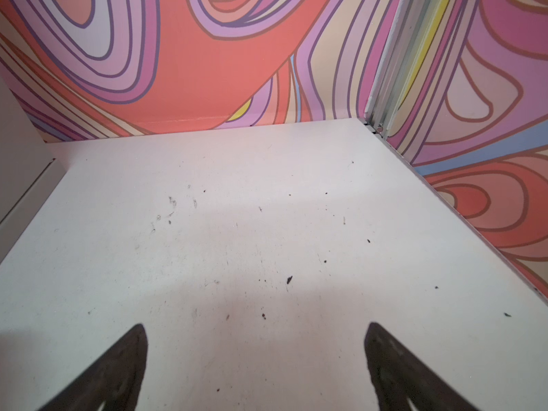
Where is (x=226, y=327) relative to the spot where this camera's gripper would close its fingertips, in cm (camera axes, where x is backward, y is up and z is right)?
(-7.5, -3.5, -2.6)

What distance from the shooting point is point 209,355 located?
156 mm

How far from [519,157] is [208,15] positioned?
1.329ft

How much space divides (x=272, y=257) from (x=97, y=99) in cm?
36.6

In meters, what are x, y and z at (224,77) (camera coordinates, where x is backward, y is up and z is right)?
(-0.365, 0.194, -0.082)

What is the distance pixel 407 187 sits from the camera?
0.963 feet

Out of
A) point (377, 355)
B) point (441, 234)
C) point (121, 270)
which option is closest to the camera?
point (377, 355)

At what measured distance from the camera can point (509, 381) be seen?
16.3cm

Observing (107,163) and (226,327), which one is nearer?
(226,327)

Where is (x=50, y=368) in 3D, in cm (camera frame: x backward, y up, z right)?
(-14.0, -10.3, -15.0)

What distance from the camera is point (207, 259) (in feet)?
0.677

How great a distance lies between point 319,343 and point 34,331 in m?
0.210

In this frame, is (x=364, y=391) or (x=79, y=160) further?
(x=79, y=160)

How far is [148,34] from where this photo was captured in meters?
0.309

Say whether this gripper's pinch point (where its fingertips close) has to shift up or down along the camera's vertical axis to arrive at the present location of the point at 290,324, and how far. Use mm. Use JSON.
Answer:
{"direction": "down", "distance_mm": 33}

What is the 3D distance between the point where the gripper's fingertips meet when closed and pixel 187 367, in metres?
0.090

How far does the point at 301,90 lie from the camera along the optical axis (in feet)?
1.337

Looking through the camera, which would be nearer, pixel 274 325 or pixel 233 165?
pixel 274 325

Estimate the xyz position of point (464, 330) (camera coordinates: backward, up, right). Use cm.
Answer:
(-18.3, -8.6, 13.8)

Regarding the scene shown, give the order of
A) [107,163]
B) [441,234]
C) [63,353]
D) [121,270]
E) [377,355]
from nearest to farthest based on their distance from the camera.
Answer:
[377,355]
[63,353]
[121,270]
[441,234]
[107,163]

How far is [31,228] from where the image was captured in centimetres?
21.5

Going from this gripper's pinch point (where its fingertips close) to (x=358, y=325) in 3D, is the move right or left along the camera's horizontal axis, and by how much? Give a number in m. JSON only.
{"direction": "right", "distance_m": 0.072}

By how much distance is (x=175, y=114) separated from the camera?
0.381m

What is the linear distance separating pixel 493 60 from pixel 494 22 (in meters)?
0.037

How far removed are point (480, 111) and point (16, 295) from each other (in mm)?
506

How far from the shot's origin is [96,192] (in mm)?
258

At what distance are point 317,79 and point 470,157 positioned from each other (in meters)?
0.242
